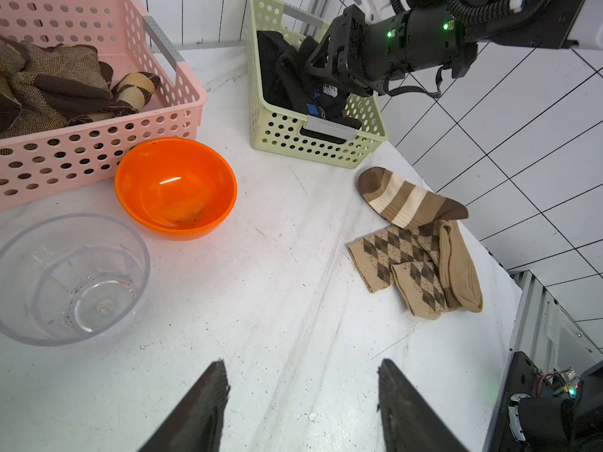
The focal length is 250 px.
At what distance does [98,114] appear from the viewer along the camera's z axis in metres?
0.257

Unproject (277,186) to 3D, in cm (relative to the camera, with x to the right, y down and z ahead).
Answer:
(-3.5, -5.5, 37.3)

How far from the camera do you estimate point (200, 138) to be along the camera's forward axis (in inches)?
13.83

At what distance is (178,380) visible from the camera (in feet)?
0.735

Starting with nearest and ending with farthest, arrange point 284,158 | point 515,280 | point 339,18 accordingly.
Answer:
point 339,18 < point 284,158 < point 515,280

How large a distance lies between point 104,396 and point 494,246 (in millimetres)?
699

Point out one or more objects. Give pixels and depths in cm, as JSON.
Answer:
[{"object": "tan sock", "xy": [461, 269], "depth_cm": 43.2}, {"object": "striped sock", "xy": [408, 200], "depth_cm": 43.3}]

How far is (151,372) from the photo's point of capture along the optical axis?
0.219 m

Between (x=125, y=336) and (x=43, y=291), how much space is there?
71 mm

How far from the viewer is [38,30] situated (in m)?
0.293

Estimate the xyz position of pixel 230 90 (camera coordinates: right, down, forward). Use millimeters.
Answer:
(-119, -213, 422)

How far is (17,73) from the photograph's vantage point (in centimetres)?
21.2

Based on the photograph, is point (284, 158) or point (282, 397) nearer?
point (282, 397)

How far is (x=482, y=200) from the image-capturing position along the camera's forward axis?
1.817ft

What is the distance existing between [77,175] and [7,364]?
15.8cm

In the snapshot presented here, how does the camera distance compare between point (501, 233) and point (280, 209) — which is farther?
point (501, 233)

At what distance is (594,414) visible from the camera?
0.276 meters

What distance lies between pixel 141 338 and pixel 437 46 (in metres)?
0.383
